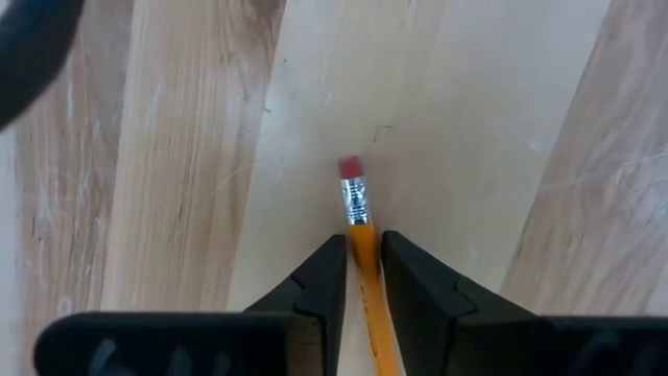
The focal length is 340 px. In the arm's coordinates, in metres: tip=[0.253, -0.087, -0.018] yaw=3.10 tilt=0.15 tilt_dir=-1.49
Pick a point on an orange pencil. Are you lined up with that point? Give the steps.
Orange pencil: at (353, 184)
Where the gripper would land: (367, 250)
Gap right in the image: about -0.005 m
Gap up in the image: about 0.023 m
Image right, in the arm's axes = (cos(yaw), sin(yaw)) = (cos(3.10), sin(3.10)) = (-0.999, 0.042)
Image up, in the arm's axes = (-sin(yaw), cos(yaw)) = (-0.042, -0.999)
Move = gap right * image right + gap up * image up = -0.005 * (-0.999, 0.042) + 0.023 * (-0.042, -0.999) = (0.004, -0.023) m
Target = tip + move = (0.253, -0.087) + (0.004, -0.023) = (0.257, -0.110) m
Length of the move = sqrt(0.004^2 + (-0.023)^2) = 0.023 m
Lined up (within 0.02 m)? 0.023 >= 0.02, so no
